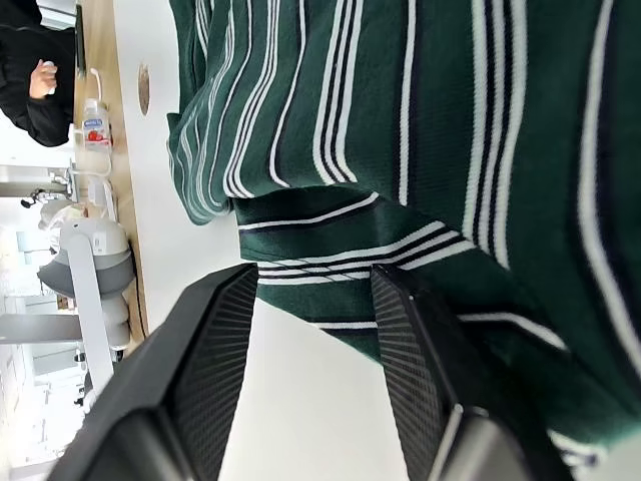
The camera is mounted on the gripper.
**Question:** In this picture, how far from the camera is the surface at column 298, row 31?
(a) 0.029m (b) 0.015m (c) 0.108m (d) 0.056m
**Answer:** c

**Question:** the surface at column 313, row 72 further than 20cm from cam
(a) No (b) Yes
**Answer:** a

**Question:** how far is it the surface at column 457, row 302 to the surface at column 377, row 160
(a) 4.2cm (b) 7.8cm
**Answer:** a

